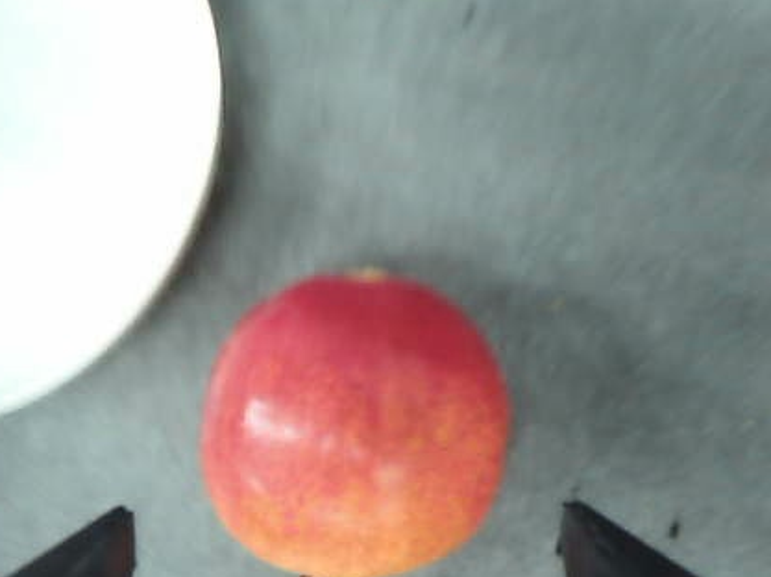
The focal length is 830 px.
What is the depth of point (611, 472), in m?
0.23
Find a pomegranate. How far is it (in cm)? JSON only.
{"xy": [355, 428], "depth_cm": 17.7}
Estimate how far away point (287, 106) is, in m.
0.28
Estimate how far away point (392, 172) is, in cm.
26.2
